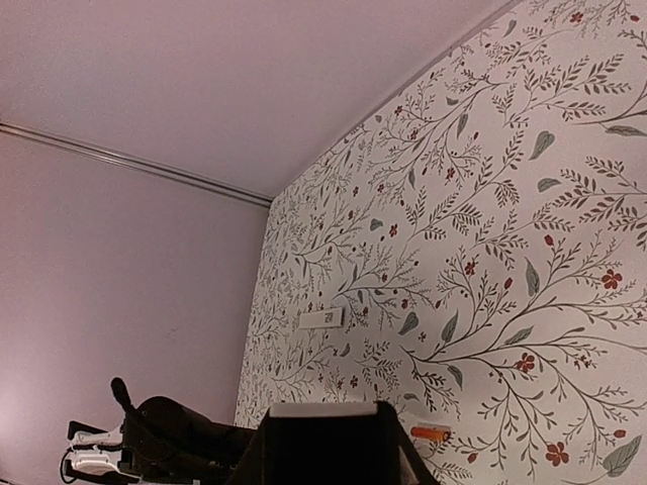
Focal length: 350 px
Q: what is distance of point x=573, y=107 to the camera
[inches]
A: about 8.8 inches
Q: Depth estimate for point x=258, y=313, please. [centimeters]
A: about 86.2 centimeters
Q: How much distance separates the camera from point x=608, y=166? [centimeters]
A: about 19.1 centimeters
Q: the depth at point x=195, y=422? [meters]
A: about 0.253 meters
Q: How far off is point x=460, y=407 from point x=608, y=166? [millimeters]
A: about 233 millimeters
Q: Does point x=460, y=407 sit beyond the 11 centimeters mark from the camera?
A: yes
